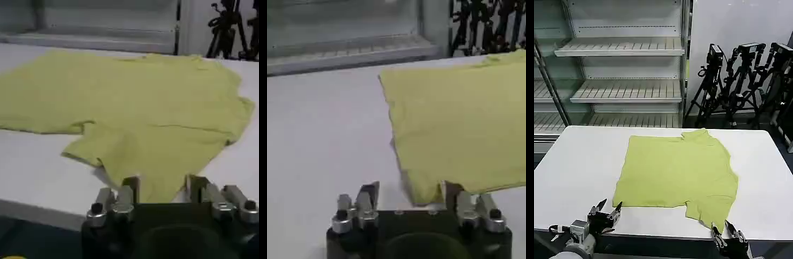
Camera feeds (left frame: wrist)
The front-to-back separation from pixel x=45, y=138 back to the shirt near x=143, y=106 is 71 mm.
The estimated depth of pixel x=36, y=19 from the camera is 1581 mm.
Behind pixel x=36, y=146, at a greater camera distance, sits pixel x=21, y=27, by 1176 mm.
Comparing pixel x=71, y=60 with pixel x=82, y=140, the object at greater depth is pixel x=71, y=60.
